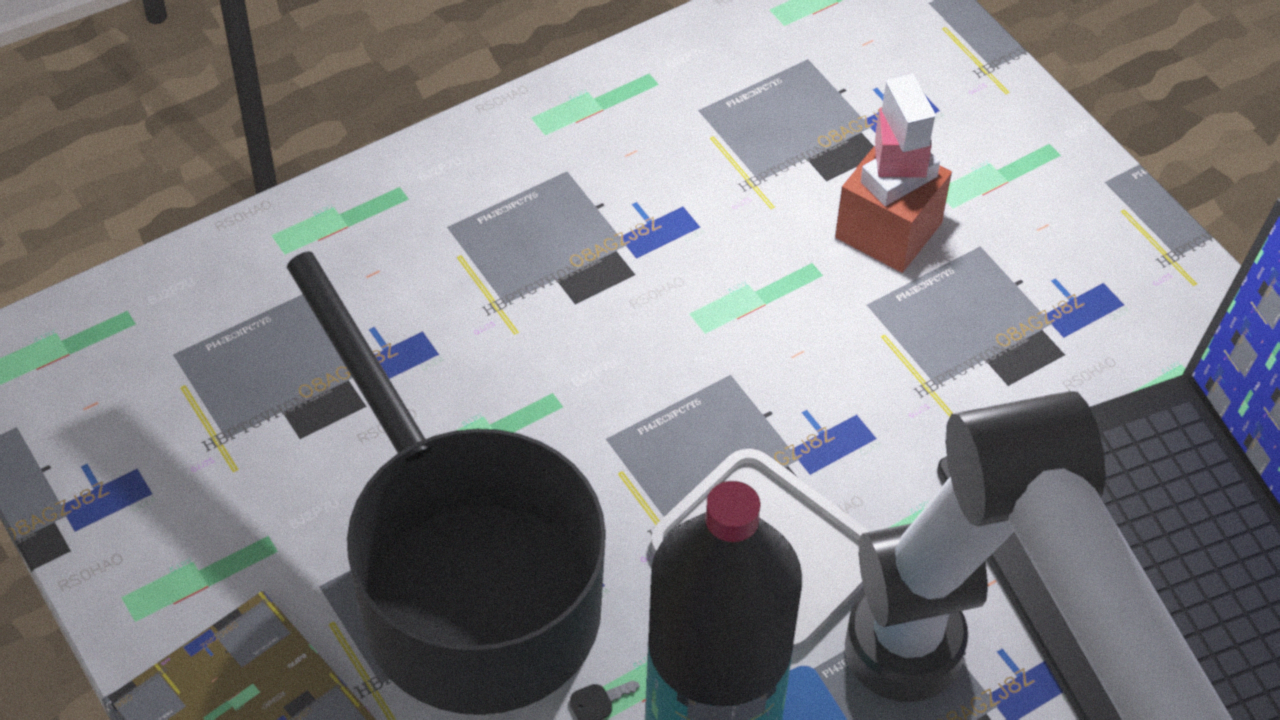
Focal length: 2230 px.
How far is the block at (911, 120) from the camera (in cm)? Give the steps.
True size ≈ 5.6 cm
Endpoints: (890, 79), (925, 146)
Size in the image = √((925 − 890)² + (146 − 79)²) = 76 px
Depth = focal length × true size ÷ size in the image = 2230 × 5.6 ÷ 76 = 164.3 cm
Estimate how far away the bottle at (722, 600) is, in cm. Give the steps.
True size ≈ 8.5 cm
Endpoints: (650, 598), (799, 604)
Size in the image = √((799 − 650)² + (604 − 598)²) = 149 px
Depth = focal length × true size ÷ size in the image = 2230 × 8.5 ÷ 149 = 127.2 cm
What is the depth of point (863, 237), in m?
1.72
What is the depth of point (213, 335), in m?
1.67
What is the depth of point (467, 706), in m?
1.48
